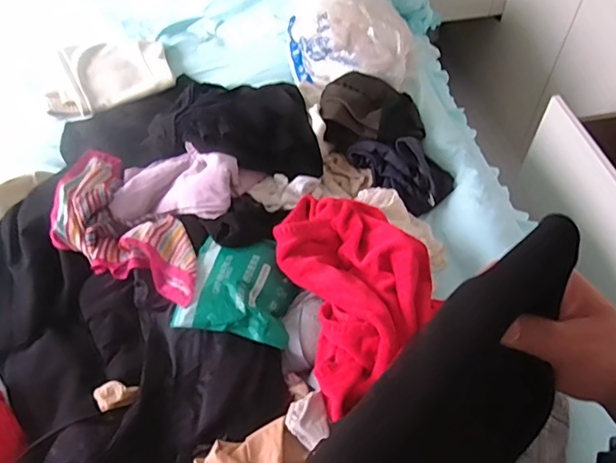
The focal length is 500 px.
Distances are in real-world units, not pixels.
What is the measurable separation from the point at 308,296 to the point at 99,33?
1.004 meters

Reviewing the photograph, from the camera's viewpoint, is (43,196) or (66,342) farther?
(43,196)

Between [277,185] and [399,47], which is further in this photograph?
[399,47]

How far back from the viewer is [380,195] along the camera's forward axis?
97.7 centimetres

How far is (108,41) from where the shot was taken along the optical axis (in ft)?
4.466

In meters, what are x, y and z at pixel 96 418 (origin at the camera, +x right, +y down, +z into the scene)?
(-0.308, 0.273, 0.745)

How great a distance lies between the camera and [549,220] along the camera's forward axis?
0.763 feet

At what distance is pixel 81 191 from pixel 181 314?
1.069ft

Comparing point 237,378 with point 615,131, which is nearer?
point 237,378

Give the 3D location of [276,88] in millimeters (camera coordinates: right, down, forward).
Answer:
(-70, -323, 1124)

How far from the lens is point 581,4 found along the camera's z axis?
1477 millimetres

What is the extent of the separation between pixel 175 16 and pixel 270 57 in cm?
35.0

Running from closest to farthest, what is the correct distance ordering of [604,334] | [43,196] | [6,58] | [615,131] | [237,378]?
[604,334] < [237,378] < [43,196] < [6,58] < [615,131]

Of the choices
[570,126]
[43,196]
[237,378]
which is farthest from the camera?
[570,126]

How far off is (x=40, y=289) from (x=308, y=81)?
29.92 inches

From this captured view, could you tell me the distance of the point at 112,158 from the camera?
3.354 ft

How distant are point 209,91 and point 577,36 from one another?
1.204m

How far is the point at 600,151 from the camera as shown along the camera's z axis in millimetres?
1087

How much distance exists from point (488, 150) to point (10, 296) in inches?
78.79

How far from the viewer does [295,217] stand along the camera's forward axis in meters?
0.921

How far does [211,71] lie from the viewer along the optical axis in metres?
1.327

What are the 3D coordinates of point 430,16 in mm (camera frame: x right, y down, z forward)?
(377, -659, 1503)

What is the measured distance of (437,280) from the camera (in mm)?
914
